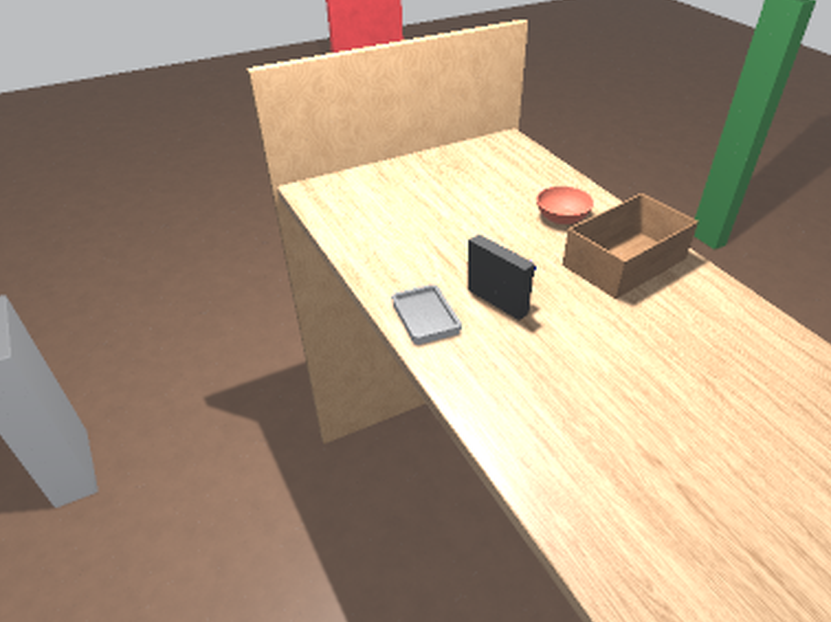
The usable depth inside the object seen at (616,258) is 3.2 inches.
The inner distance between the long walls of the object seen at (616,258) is 5.2 inches.
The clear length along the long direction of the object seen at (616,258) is 8.2 inches.
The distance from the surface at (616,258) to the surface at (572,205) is 12.3 inches.
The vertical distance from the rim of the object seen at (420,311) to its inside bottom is 0.4 inches.
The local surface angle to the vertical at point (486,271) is 0 deg.
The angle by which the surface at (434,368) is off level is 0 deg.
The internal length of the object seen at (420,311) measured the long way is 4.6 inches.
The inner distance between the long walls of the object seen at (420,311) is 3.0 inches.
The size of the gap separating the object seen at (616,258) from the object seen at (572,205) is 2.5 inches.
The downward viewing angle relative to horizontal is 39 deg.
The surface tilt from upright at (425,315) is 89 deg.
